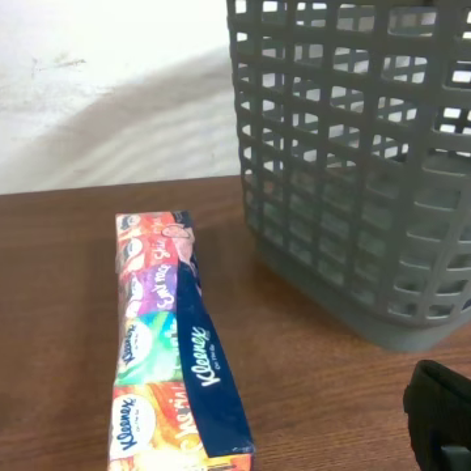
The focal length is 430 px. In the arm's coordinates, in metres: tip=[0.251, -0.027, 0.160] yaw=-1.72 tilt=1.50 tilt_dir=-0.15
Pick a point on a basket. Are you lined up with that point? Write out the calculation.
Basket: pixel (427, 130)
Spot straight below the gripper: below the image
Gap right in the image ≈ 0.120 m
Gap up in the image ≈ 0.155 m
Image right, in the arm's axes = (cos(yaw), sin(yaw)) = (cos(-1.72), sin(-1.72)) = (-0.149, -0.989)
Image up, in the arm's axes = (-sin(yaw), cos(yaw)) = (0.989, -0.149)
Move = gap right * image right + gap up * image up = 0.120 * (-0.149, -0.989) + 0.155 * (0.989, -0.149) = (0.135, -0.142) m
New position = tip + move = (0.251, -0.027) + (0.135, -0.142) = (0.386, -0.169) m
Distance to move = sqrt(0.135^2 + (-0.142)^2) = 0.196 m
Lined up (within 0.02 m)? 0.196 >= 0.02, so no
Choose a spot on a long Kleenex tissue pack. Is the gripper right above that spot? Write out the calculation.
Long Kleenex tissue pack: pixel (179, 425)
Spot straight below the gripper: below the image
Gap right in the image ≈ -0.011 m
Gap up in the image ≈ 0.075 m
Image right, in the arm's axes = (cos(yaw), sin(yaw)) = (cos(-1.72), sin(-1.72)) = (-0.149, -0.989)
Image up, in the arm's axes = (-sin(yaw), cos(yaw)) = (0.989, -0.149)
Move = gap right * image right + gap up * image up = -0.011 * (-0.149, -0.989) + 0.075 * (0.989, -0.149) = (0.076, 0.000) m
New position = tip + move = (0.251, -0.027) + (0.076, 0.000) = (0.327, -0.027) m
Distance to move = sqrt(0.076^2 + 0.000^2) = 0.076 m
Lined up (within 0.02 m)? 0.076 >= 0.02, so no
